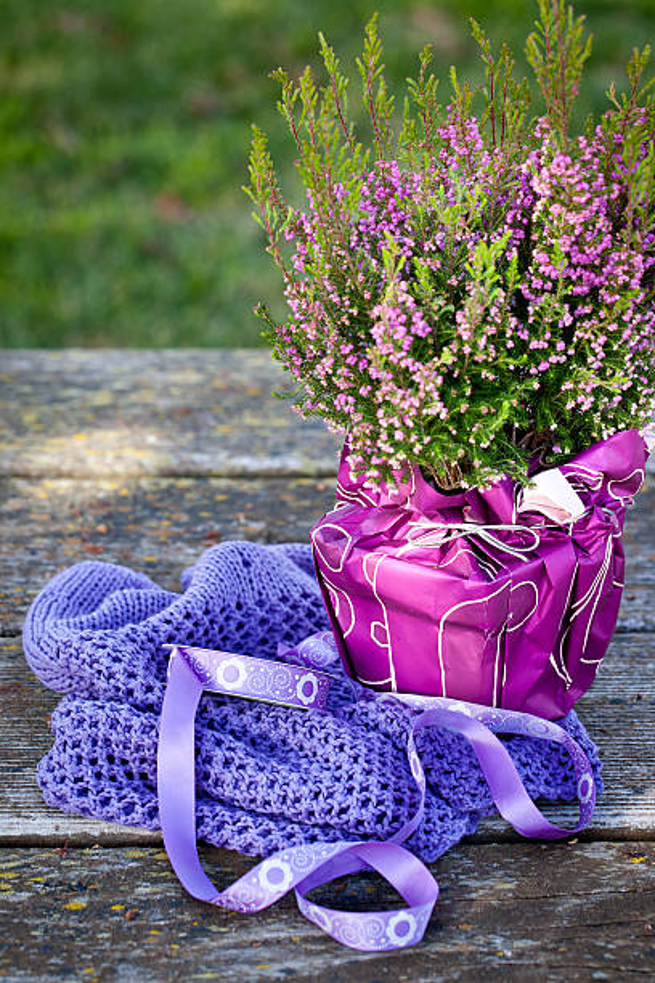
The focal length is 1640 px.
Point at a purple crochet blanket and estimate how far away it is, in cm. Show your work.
Pixel: (236, 734)
Edge pixels: (24, 638), (573, 797)
Apparent size = sqrt((573 - 24)^2 + (797 - 638)^2) = 572 px
Real size: about 27.7 cm
Depth = focal length * real size / apparent size = 1640 * 27.7 / 572 = 79.4 cm
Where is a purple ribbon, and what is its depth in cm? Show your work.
Pixel: (344, 852)
Edge pixels: (158, 771), (581, 826)
Apparent size = sqrt((581 - 158)^2 + (826 - 771)^2) = 427 px
Real size: about 19.8 cm
Depth = focal length * real size / apparent size = 1640 * 19.8 / 427 = 76.0 cm
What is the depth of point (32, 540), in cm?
103.5
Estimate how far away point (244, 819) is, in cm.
75.5
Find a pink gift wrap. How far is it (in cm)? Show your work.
Pixel: (482, 582)
Edge pixels: (328, 611), (620, 553)
Apparent size = sqrt((620 - 328)^2 + (611 - 553)^2) = 298 px
Real size: about 14.4 cm
Depth = focal length * real size / apparent size = 1640 * 14.4 / 298 = 79.2 cm
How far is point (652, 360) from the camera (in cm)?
77.7
